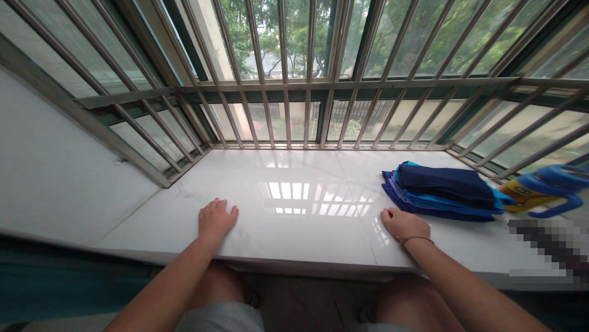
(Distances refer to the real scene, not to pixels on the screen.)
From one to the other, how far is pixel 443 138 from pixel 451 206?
0.70 metres

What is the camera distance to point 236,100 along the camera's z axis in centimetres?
70.4

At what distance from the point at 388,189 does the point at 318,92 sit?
2.122 ft

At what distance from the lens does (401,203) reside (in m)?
0.53

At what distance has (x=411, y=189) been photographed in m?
0.50

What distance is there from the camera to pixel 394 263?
39.2 cm

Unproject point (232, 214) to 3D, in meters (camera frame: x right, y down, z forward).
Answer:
(-0.213, 0.222, 0.501)

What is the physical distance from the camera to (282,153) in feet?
3.06

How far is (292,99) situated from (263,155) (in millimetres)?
467

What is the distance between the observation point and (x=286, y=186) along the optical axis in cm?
132.7

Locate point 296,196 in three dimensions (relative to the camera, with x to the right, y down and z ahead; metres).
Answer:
(0.014, 0.387, 1.431)

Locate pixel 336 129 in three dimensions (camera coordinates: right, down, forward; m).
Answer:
(1.287, -1.469, 4.430)

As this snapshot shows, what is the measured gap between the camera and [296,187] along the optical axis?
4.308ft

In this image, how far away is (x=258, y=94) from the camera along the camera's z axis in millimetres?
737

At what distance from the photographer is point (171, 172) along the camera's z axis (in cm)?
70.8
